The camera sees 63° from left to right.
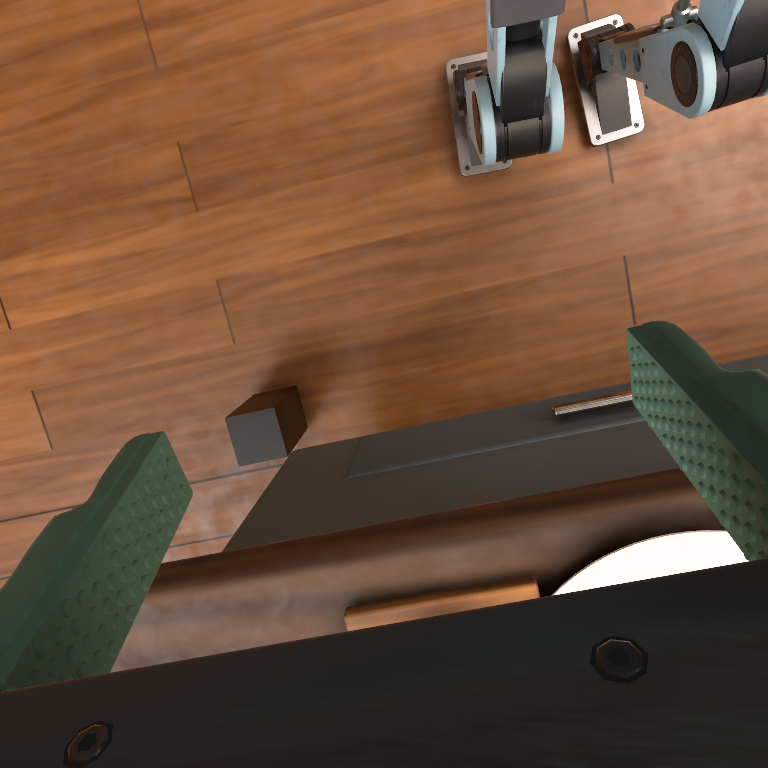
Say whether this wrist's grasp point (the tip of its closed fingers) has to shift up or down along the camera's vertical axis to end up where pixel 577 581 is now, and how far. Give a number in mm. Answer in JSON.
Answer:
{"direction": "down", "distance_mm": 126}

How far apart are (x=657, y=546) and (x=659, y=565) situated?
0.048 feet

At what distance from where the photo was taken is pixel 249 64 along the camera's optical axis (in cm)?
113.3

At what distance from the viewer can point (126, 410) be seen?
4.245 ft

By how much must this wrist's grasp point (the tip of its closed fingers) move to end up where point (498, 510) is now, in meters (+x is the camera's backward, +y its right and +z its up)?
(-0.310, 0.081, -0.085)

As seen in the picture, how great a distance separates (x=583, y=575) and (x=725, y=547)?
9.3cm

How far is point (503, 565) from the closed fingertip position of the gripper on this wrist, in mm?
331

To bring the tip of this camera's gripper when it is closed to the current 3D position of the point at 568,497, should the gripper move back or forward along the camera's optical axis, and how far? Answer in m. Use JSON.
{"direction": "forward", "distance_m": 0.304}

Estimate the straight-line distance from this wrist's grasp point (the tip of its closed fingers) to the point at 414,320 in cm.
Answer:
106.4

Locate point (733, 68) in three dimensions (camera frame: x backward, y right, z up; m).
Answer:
(-0.641, 0.355, 0.321)

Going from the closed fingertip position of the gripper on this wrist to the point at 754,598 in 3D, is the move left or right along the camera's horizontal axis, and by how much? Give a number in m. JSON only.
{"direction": "right", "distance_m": 0.031}

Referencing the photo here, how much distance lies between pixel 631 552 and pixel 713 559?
0.054 metres

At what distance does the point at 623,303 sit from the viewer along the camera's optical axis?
1.170m

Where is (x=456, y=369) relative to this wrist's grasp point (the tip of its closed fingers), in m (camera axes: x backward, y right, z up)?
(-1.069, 0.138, 0.036)

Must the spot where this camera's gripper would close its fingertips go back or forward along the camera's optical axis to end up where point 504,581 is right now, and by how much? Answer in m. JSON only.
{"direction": "forward", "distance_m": 0.294}

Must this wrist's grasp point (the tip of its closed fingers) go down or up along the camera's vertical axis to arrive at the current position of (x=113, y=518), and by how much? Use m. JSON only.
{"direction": "down", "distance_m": 0.019}

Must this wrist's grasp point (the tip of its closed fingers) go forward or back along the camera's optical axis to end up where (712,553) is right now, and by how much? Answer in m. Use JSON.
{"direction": "forward", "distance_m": 0.264}

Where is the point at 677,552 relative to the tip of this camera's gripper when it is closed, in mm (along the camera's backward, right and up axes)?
(-266, 192, -104)

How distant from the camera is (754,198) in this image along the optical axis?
3.654 ft

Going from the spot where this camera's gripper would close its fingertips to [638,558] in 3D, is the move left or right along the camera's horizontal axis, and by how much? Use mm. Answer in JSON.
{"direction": "right", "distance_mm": 167}
